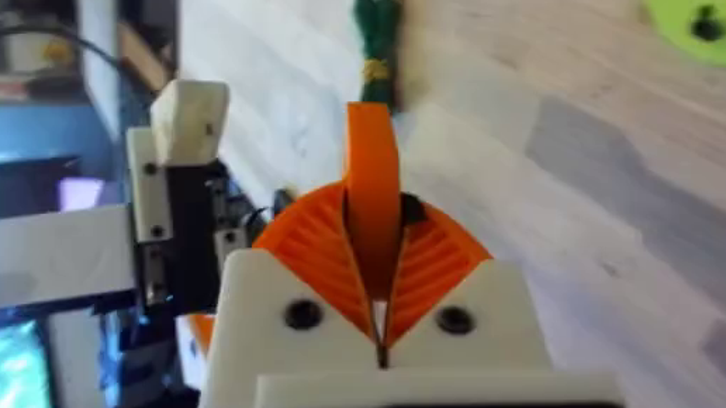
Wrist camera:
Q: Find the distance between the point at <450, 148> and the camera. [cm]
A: 35.9 cm from the camera.
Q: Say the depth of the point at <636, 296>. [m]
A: Approximately 0.259 m.
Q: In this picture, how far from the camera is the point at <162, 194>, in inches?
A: The depth is 12.9 in.
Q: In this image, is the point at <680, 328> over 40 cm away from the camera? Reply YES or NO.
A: NO
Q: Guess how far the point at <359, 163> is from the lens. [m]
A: The camera is 0.186 m from the point at <359, 163>.
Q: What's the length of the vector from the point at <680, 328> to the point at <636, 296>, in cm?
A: Estimated: 2.4 cm.
